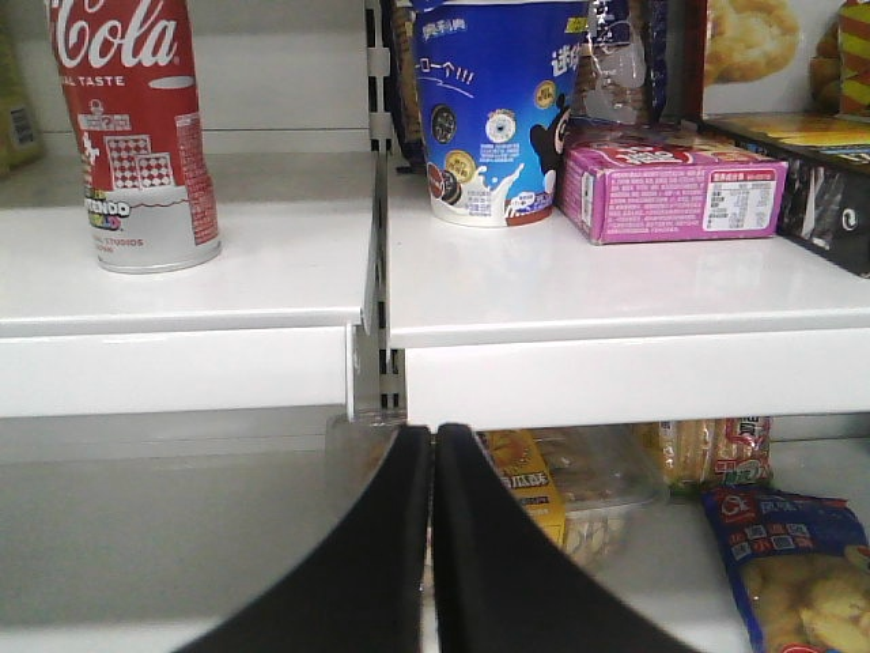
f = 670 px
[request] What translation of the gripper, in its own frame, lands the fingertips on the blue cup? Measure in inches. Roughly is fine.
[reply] 1 in to the right / 2 in up / 9 in forward
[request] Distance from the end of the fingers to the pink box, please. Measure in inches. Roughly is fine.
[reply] 9 in
